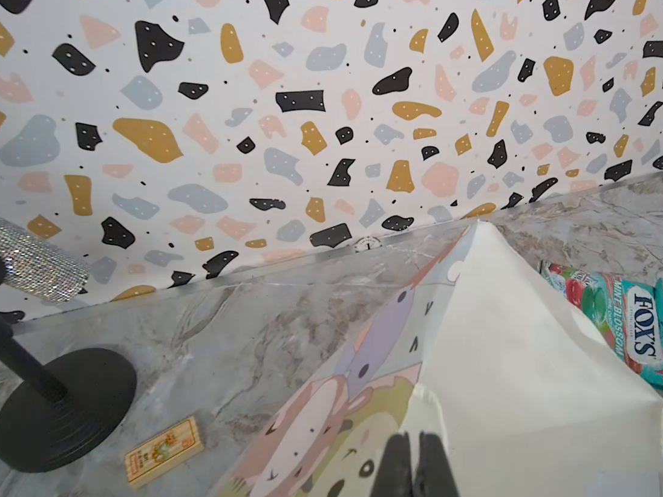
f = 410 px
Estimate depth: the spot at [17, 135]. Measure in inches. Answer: 17.8
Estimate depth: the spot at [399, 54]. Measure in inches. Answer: 17.6
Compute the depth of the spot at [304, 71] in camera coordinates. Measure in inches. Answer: 17.7
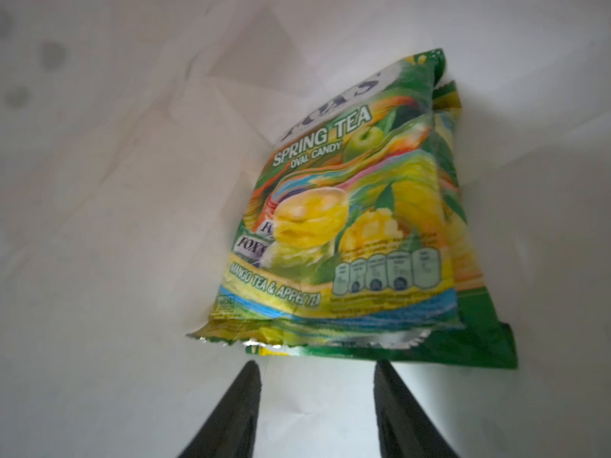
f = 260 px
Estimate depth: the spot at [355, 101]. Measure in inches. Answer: 5.6
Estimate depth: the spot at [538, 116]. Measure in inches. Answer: 5.0
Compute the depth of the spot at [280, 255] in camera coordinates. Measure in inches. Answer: 5.3
